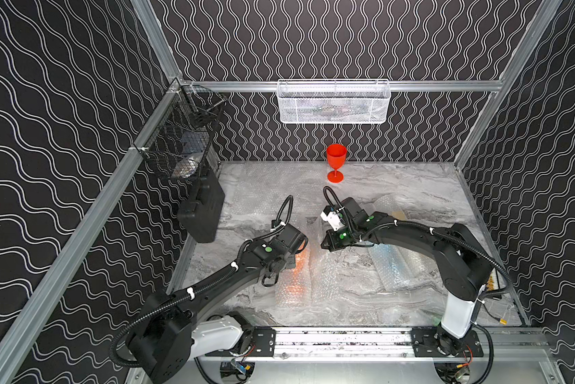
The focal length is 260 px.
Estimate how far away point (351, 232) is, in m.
0.73
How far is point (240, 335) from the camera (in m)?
0.64
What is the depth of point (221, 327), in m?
0.59
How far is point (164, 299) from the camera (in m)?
0.43
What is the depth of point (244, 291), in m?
0.86
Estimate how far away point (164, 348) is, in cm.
39.9
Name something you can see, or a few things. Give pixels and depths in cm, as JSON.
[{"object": "bubble wrapped blue glass", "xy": [398, 268], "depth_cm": 81.7}, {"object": "black speaker box", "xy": [200, 212], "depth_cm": 83.6}]
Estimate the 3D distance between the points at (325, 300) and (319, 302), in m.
0.02
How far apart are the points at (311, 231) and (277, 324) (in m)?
0.33
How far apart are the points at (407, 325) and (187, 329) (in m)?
0.65
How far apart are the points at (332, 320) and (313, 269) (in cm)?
16.5
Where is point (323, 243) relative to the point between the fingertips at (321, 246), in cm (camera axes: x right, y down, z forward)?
0.6, -1.6, -1.7
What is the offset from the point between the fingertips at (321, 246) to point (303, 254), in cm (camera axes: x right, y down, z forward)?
-5.9, 1.9, -2.5
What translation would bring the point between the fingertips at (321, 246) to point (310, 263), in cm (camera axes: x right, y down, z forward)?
-3.9, 5.4, -0.6
